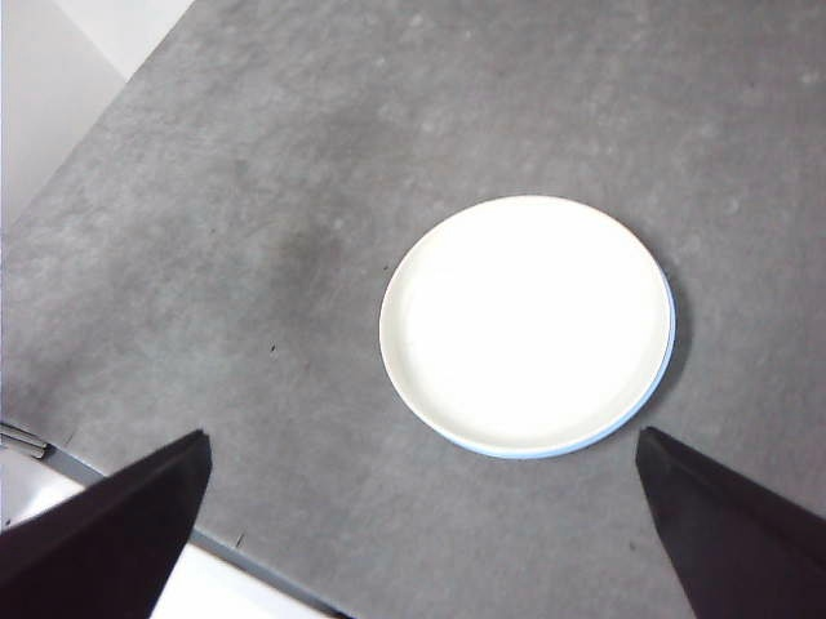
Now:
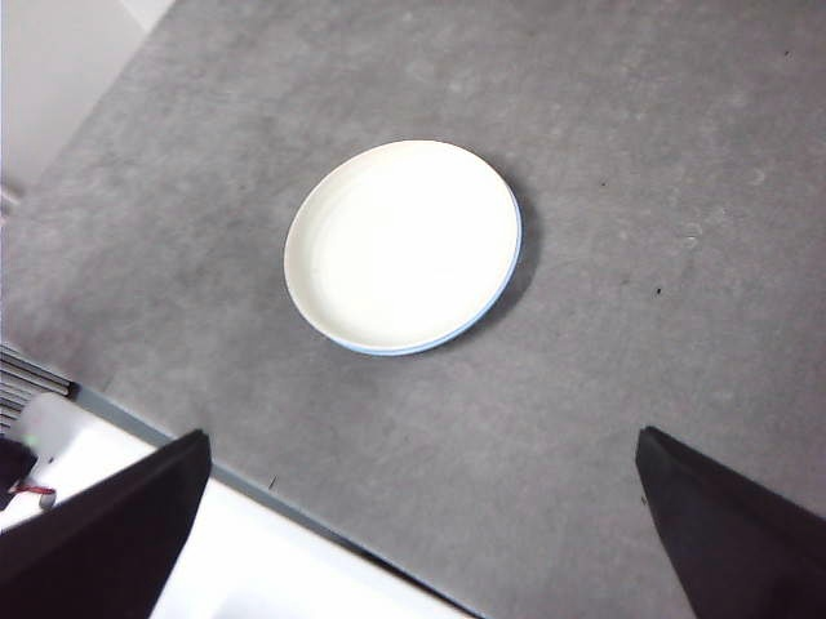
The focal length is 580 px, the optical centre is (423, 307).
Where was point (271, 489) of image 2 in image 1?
[238, 547]
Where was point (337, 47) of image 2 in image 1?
[311, 91]
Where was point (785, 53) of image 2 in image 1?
[752, 84]
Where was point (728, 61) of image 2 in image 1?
[696, 94]
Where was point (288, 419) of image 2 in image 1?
[257, 470]
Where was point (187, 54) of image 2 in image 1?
[163, 102]
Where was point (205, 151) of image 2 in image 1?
[178, 196]
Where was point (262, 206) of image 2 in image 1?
[234, 249]
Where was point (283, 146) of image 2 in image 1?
[256, 188]
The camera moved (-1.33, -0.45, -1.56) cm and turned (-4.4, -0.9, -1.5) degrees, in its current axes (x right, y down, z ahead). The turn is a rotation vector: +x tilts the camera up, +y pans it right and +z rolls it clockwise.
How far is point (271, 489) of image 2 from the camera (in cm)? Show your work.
Same point in image 1: (238, 547)
Lens distortion: small
Without the rotation = (238, 547) rotated by (4.4, 0.9, 1.5) degrees = (248, 491)
Parallax in x = 248 − 271 = -23 px
Pixels from centre = 248 − 423 = -175 px
Depth = (focal length × move right − pixels from centre × move ahead) / parallax = (580 × (-1.33) − (-175) × (-1.56)) / (-23) = (-771.4 − 273) / (-23) = -1044.4 / (-23) = 45.4 cm
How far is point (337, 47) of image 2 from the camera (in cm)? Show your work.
Same point in image 1: (311, 91)
Lens distortion: small
Without the rotation = (311, 91) rotated by (4.4, 0.9, 1.5) degrees = (323, 37)
Parallax in x = 323 − 337 = -14 px
Pixels from centre = 323 − 423 = -100 px
Depth = (focal length × move right − pixels from centre × move ahead) / parallax = (580 × (-1.33) − (-100) × (-1.56)) / (-14) = (-771.4 − 156) / (-14) = -927.4 / (-14) = 66.2 cm
